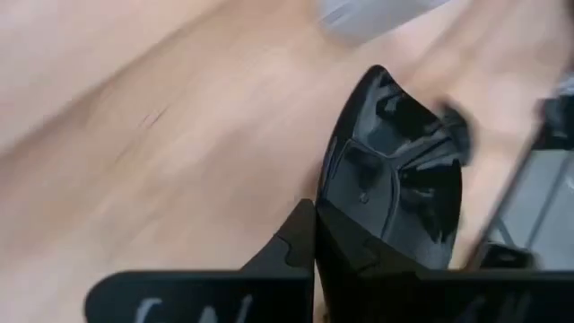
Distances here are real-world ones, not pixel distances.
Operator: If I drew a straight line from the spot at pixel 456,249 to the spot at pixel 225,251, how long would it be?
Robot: Around 25.0 centimeters.
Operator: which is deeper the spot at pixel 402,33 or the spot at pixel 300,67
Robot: The spot at pixel 402,33.
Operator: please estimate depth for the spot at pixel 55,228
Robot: Around 14.5 centimeters.
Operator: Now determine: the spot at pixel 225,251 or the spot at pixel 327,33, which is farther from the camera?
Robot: The spot at pixel 327,33.
